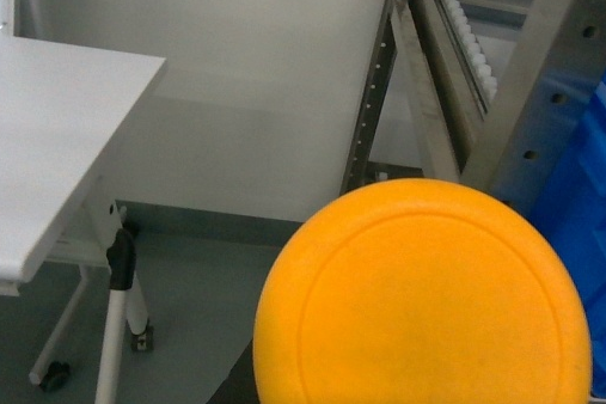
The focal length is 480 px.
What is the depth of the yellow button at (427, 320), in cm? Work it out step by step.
Physical span ≈ 4.6 cm
Endpoints: (255, 320), (586, 320)
Apparent span = 586 − 255 = 331 px
Depth = focal length × physical span / apparent span = 480 × 4.6 / 331 = 6.7 cm
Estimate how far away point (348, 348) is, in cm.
6.4
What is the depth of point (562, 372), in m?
0.064
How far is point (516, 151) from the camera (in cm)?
38.7
